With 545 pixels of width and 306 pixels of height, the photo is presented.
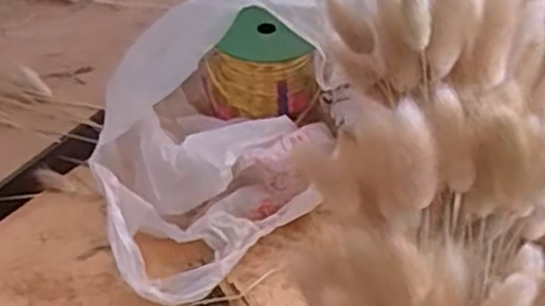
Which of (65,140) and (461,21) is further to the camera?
(65,140)

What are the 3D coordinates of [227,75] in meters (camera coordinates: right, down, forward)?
(-0.038, -0.066, 0.618)

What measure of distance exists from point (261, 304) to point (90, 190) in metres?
0.181

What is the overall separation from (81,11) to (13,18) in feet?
0.241

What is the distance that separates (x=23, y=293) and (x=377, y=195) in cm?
32.7

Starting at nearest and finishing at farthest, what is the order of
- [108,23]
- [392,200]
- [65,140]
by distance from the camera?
[392,200], [65,140], [108,23]

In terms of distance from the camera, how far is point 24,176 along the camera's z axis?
1.949 ft

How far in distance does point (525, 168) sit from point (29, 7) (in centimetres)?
61.3

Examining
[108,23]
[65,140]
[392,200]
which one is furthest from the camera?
[108,23]

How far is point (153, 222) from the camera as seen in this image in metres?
0.538

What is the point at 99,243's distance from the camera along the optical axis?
1.856ft

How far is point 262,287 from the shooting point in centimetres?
54.5

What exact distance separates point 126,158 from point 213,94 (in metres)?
0.123

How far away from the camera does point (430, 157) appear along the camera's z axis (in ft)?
0.941

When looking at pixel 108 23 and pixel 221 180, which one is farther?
pixel 108 23

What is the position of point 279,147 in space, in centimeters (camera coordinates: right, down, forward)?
(0.5, -0.4, 57.1)

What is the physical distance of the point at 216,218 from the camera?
0.552 metres

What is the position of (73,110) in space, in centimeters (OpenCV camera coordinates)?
(-17.6, -3.7, 63.7)

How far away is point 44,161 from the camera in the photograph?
607 mm

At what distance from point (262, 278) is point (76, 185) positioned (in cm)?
18.1

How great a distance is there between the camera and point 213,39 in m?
0.522

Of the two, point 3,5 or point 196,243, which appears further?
point 3,5

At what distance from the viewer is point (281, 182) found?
22.67 inches
